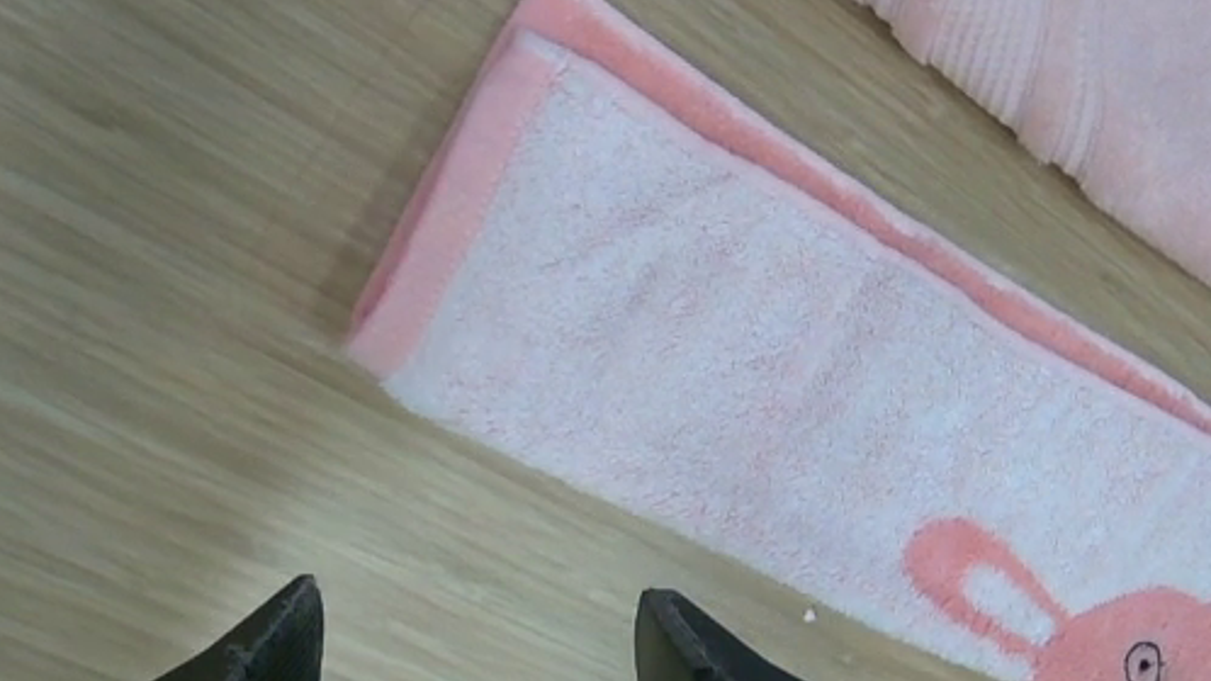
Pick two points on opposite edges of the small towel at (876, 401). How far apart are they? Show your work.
Actual span ≈ 12.7 cm
Endpoints: (763, 570), (972, 260)
Span in the image = √((972 - 763)² + (570 - 260)²) = 374 px
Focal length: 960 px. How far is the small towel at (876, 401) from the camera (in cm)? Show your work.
Depth = focal length · actual span / span in the image = 960 · 12.7 / 374 = 32.6 cm
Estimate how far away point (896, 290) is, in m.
0.317
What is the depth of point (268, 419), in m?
0.281
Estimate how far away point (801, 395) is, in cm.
31.8
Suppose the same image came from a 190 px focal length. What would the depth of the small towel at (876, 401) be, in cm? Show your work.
Depth = focal length · actual span / span in the image = 190 · 12.7 / 374 = 6.5 cm
